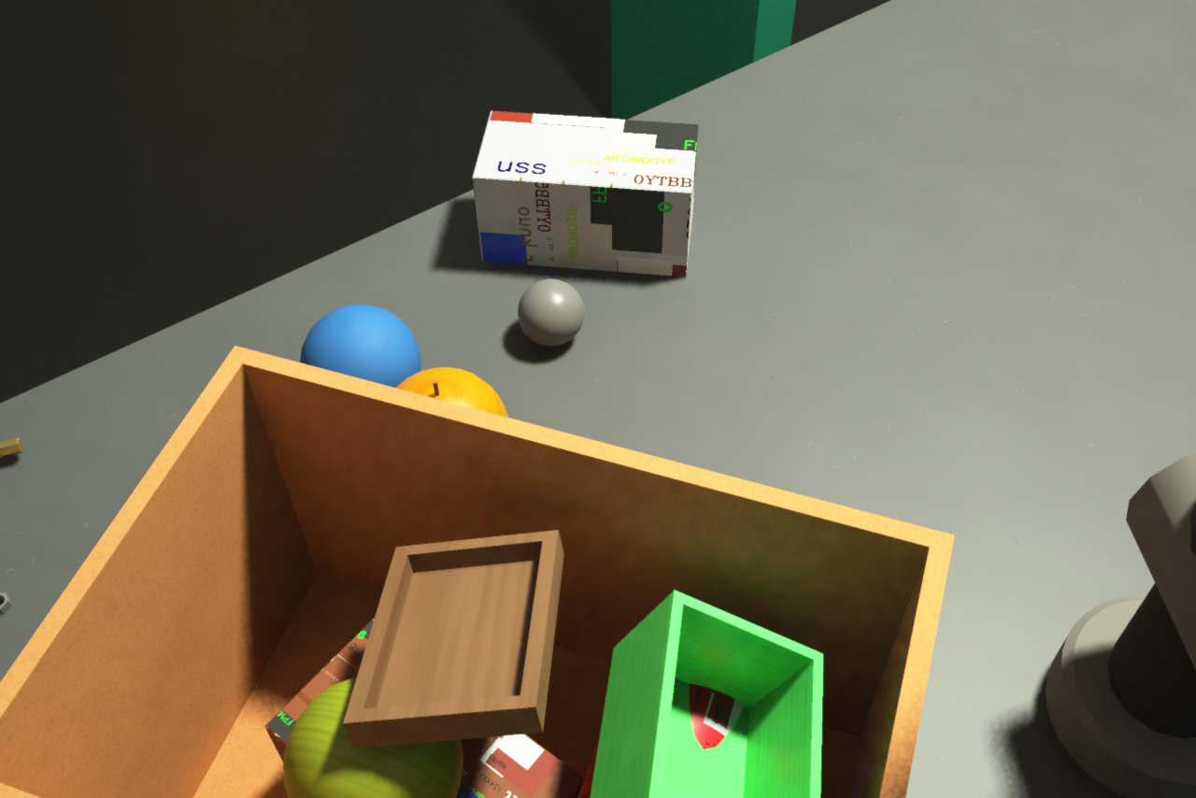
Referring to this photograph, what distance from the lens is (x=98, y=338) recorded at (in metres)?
1.833

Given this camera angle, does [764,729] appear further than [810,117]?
No

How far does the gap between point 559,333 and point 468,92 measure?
1575mm

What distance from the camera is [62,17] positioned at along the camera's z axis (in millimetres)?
2357

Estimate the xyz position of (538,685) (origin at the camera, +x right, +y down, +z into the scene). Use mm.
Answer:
(-20, 99, 426)

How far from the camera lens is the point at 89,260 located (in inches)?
76.32

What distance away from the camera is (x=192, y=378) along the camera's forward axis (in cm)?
73.1

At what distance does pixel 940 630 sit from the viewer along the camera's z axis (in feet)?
2.037

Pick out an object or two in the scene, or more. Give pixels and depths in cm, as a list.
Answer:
- tray (460,642): 46.5 cm

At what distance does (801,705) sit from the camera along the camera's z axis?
0.450m

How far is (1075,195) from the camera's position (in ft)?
2.702

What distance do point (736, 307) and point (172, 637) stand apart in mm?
394

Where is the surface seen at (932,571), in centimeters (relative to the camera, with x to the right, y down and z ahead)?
(12.1, 6.2, 44.6)

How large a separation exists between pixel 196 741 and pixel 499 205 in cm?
35.5

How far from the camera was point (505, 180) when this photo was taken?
0.734 meters

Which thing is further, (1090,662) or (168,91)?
(168,91)

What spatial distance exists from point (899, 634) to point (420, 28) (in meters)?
2.042

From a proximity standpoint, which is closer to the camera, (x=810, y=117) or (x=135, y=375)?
(x=135, y=375)
